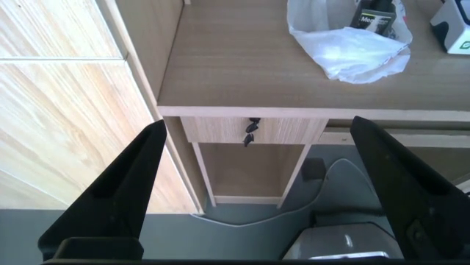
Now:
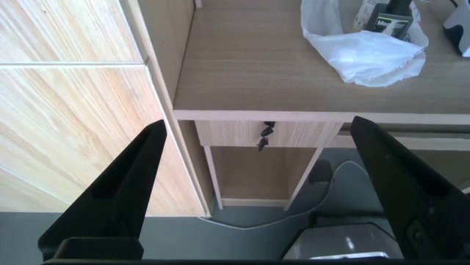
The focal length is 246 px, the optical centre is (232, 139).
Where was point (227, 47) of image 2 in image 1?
[214, 44]
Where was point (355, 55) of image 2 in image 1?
[339, 51]
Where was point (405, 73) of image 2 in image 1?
[390, 69]
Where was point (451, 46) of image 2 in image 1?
[437, 43]
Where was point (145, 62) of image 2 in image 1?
[124, 58]
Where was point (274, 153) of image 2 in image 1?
[265, 150]
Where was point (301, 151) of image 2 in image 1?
[291, 148]
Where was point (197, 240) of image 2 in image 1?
[190, 237]
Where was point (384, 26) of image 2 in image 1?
[368, 23]
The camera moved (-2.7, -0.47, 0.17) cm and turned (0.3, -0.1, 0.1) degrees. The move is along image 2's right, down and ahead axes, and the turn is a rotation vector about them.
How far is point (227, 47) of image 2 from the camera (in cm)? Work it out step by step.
Match in image 1: (214, 44)
Lens distortion: small
Corrected for the turn = (214, 44) rotated by (-0.3, 0.1, -0.1) degrees = (214, 46)
Parallax in x = 214 - 227 = -13 px
Pixels from centre = 214 - 232 = -18 px
Depth = (focal length * move right - pixels from centre * move ahead) / parallax = (246 * (-2.7) - (-18) * 0.17) / (-13) = (-664.2 - (-3.06)) / (-13) = -661.14 / (-13) = 50.9 cm
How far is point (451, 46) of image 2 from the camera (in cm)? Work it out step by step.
Match in image 1: (437, 43)
Lens distortion: too large to triangulate
Depth ≈ 50.3 cm
